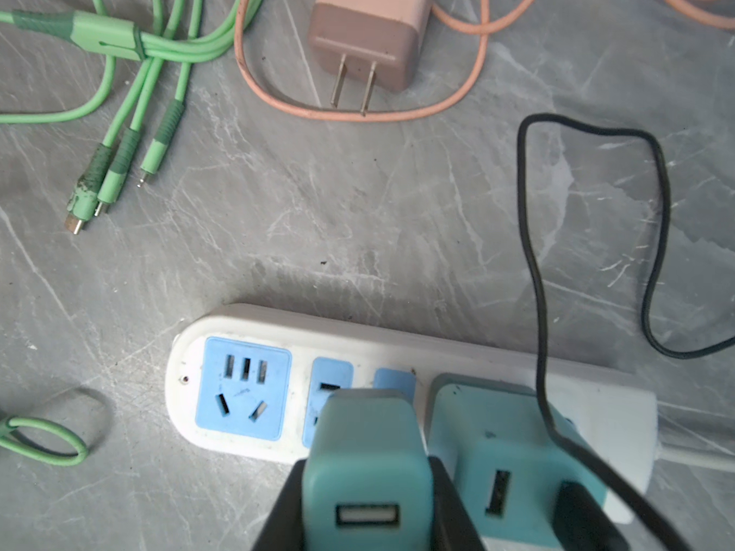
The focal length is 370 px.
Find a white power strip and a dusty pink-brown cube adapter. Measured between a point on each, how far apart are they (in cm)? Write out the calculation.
White power strip: pixel (600, 397), depth ≈ 13.9 cm
Dusty pink-brown cube adapter: pixel (372, 5), depth ≈ 13.3 cm
Difference in the image plane ≈ 16.0 cm
Depth difference = 13.9 - 13.3 = 0.6 cm
Distance = √(difference in the image plane² + depth difference²) = √(16.0² + 0.6²) = 16.0 cm
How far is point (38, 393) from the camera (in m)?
0.17
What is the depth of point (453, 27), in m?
0.15
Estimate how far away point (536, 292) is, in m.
0.17
